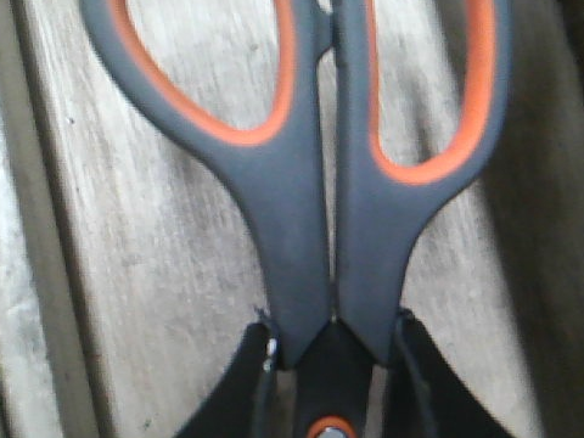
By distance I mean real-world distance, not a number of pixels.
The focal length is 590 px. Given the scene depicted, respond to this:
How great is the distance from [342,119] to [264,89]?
2.55 inches

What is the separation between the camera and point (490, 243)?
0.182 metres

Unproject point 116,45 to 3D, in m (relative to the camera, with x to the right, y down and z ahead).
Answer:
(-0.031, -0.031, 0.106)

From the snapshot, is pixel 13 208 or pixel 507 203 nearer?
pixel 13 208

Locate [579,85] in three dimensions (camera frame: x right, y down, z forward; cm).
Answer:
(5.4, -2.5, 10.8)

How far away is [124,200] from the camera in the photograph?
164mm

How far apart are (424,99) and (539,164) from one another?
4.3cm

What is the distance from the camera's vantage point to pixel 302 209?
0.113 m

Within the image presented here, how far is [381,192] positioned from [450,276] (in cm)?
7.5

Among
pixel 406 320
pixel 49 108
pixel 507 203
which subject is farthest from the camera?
pixel 507 203

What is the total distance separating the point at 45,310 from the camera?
0.128 m

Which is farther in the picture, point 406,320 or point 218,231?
point 218,231

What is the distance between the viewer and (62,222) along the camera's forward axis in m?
0.161

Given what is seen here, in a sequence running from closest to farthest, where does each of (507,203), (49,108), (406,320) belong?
(406,320) < (49,108) < (507,203)

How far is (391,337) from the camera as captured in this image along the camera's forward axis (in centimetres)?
11.2

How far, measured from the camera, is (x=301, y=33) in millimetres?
109

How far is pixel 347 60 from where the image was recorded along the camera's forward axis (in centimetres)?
11.1

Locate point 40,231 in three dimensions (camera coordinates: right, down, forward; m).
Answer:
(-0.057, 0.003, 0.140)

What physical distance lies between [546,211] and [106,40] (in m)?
0.142

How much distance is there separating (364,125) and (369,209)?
0.016 meters

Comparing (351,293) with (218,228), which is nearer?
(351,293)

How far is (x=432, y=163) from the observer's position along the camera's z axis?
0.116m

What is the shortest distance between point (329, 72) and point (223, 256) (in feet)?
0.201
